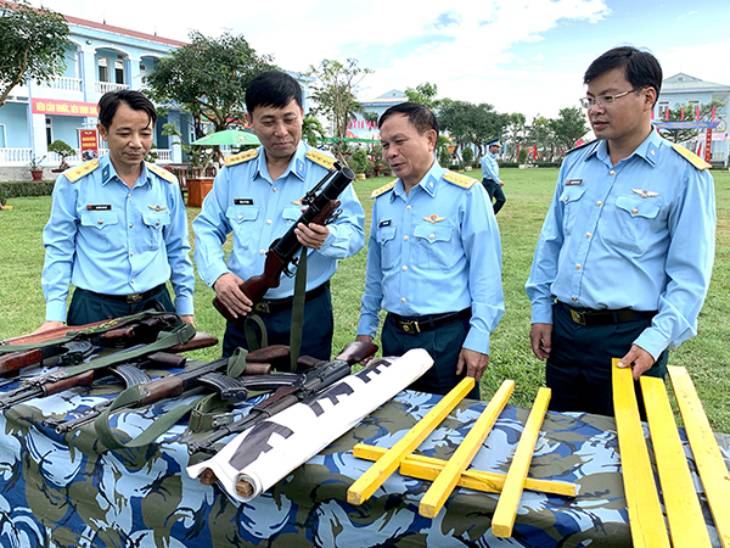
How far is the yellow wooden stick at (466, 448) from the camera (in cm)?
125.3
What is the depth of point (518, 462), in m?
1.191
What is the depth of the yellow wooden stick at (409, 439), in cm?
129.5
